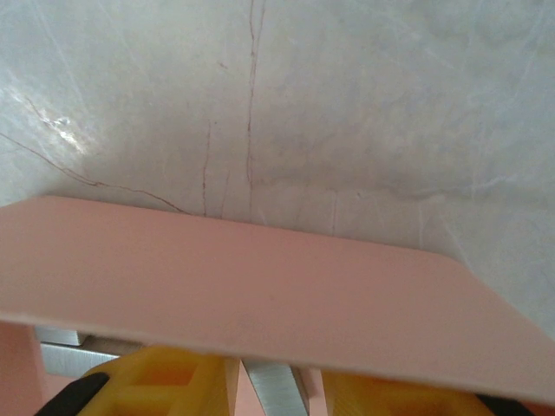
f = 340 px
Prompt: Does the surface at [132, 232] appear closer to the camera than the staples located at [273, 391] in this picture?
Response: Yep

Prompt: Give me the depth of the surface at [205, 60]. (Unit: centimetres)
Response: 6.6 cm

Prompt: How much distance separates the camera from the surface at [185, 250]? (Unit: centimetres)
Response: 5.8 cm

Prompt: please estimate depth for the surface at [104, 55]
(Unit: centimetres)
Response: 6.7 cm

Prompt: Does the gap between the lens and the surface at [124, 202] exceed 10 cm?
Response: Nope

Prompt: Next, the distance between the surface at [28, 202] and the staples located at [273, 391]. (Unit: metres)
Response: 0.077 m

